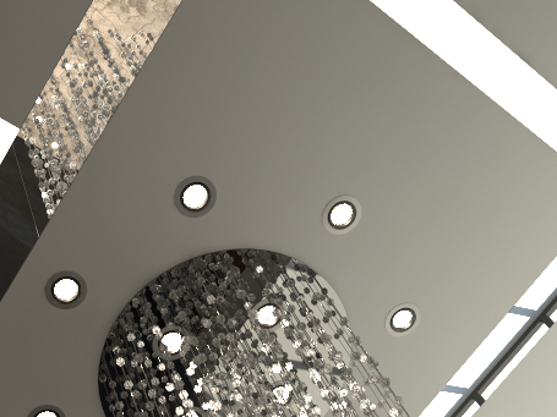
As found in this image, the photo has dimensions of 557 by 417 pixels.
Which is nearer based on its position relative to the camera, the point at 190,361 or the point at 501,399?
the point at 190,361

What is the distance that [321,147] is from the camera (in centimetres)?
495

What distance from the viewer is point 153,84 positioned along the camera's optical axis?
4.60 m

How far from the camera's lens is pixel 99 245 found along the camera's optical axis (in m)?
4.80

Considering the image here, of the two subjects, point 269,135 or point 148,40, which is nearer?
point 148,40

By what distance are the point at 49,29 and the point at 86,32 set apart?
142 mm

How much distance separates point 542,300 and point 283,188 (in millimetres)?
1638

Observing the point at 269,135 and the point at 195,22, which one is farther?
the point at 269,135

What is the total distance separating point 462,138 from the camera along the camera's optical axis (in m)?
5.15

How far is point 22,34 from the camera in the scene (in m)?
4.37

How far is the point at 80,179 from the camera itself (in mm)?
4661

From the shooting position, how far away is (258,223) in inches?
197

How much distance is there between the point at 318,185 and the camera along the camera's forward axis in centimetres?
502

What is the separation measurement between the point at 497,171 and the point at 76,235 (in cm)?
200

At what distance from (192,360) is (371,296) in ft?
3.82

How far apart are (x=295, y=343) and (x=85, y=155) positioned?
4.05ft

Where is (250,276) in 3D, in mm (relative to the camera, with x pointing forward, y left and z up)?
(5093, 132, -318)

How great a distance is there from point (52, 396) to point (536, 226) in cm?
253

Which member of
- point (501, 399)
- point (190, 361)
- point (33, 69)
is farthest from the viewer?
point (501, 399)

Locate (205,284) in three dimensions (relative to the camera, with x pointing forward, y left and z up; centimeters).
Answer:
(504, 34, -35)

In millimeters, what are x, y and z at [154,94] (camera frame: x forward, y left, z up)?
(4623, 512, 445)

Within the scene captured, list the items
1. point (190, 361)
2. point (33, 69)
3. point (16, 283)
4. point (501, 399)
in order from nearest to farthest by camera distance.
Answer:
point (33, 69) → point (16, 283) → point (190, 361) → point (501, 399)

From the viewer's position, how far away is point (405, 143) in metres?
5.07
